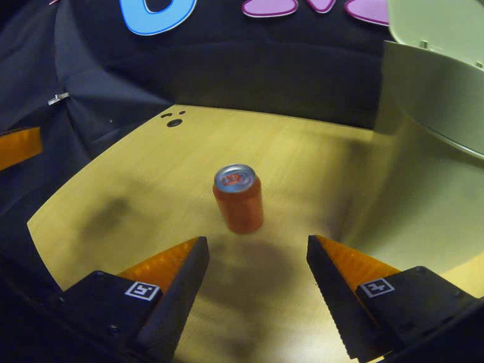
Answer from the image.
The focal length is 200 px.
depth from camera for the desktop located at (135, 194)
Answer in a sentence. The camera sees the desktop at a depth of 38 cm.
In this image, is the pop can narrower than 7 cm? Yes or no? yes
Work out how far the pop can is from the camera's viewpoint. Answer in a sentence. The estimated depth of the pop can from the camera is 23 cm.
